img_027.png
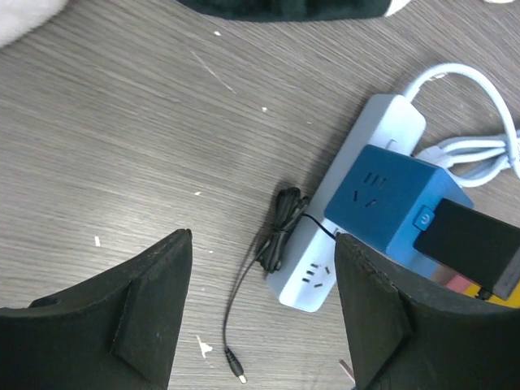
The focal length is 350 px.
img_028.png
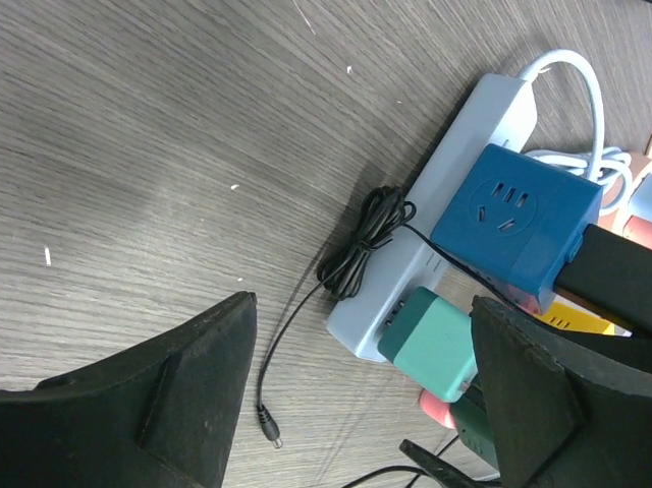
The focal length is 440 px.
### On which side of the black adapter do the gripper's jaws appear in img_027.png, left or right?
left

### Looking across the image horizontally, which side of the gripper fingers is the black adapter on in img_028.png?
right

